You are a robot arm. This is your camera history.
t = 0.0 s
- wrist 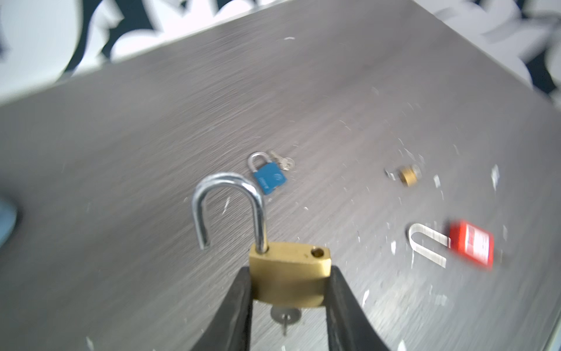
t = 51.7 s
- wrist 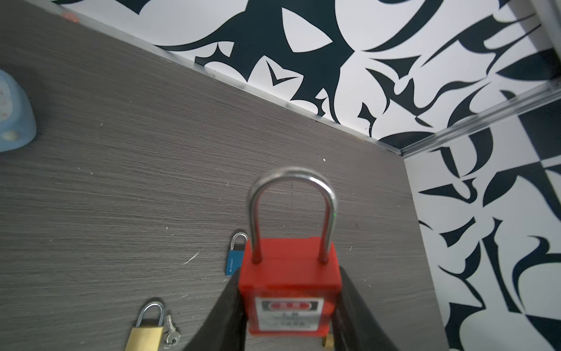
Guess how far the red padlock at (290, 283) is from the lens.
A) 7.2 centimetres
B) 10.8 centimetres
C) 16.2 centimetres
A) 7.2 centimetres
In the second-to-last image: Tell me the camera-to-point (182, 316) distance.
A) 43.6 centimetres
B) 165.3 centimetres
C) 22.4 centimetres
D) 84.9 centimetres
C) 22.4 centimetres
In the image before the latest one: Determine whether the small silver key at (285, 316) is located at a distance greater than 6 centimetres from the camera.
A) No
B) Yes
B) Yes
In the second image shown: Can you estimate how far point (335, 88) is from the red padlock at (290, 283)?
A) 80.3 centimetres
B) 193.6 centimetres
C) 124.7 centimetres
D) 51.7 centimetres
D) 51.7 centimetres
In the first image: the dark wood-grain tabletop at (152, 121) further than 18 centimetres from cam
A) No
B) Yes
B) Yes
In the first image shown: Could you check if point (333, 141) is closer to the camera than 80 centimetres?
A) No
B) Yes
B) Yes
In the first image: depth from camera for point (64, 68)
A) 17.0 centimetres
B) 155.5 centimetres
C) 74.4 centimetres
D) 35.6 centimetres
D) 35.6 centimetres
